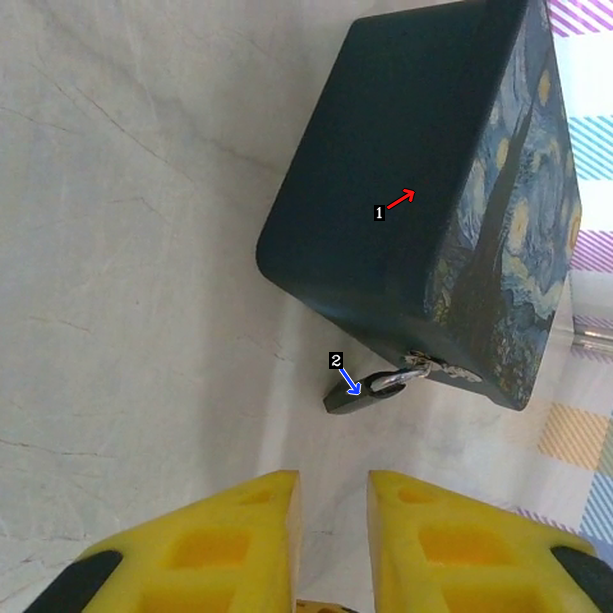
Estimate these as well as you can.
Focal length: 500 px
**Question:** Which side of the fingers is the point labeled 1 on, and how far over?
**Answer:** Right: 2.6 cm.

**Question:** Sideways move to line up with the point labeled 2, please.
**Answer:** Right: 1.2 cm.

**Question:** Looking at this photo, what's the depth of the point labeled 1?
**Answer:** 16.2 cm.

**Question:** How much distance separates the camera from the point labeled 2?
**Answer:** 23.4 cm.

